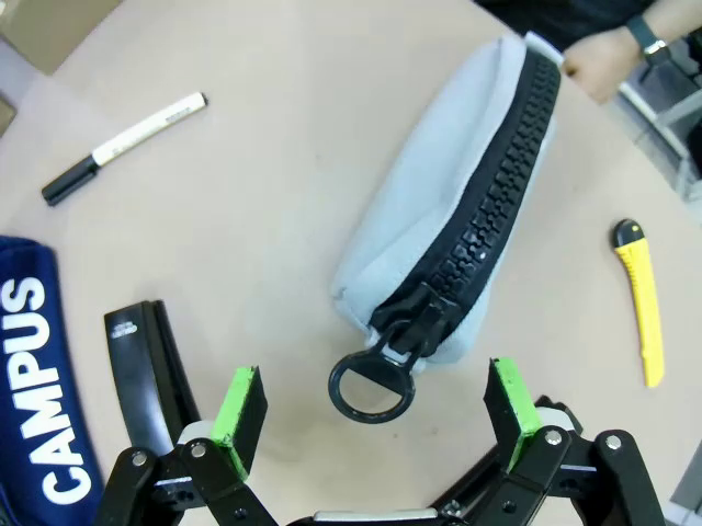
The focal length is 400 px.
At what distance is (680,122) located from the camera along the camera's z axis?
3.993 feet

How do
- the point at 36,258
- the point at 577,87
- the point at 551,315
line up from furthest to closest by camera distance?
the point at 577,87 > the point at 551,315 > the point at 36,258

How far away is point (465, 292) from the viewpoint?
16.5cm

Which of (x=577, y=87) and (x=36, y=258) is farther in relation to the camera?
(x=577, y=87)

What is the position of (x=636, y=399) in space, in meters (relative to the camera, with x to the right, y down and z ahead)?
(0.242, 0.109, 0.265)

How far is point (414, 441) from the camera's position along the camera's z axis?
0.243 metres

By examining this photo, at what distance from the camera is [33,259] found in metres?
0.203

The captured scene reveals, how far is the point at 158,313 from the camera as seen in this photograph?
0.731 ft

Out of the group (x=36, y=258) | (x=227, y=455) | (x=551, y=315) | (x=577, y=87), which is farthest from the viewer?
(x=577, y=87)

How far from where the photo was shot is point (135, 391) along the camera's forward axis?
189mm

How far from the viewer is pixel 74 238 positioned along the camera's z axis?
9.04 inches

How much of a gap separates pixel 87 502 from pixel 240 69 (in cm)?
32.0

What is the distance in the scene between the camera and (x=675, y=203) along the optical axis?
290mm

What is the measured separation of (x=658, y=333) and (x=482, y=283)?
0.235 meters

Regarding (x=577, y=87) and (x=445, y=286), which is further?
(x=577, y=87)

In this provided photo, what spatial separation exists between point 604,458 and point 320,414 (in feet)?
0.606

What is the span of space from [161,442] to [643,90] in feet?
6.069

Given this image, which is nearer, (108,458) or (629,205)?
(108,458)

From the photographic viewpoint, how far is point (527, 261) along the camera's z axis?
0.263m

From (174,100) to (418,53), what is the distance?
18.4 cm

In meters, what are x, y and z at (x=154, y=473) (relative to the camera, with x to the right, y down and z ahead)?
(-0.052, 0.054, 0.087)

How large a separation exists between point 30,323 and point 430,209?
0.820 feet

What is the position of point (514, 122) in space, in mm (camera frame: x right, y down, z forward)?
(80, -73, 175)
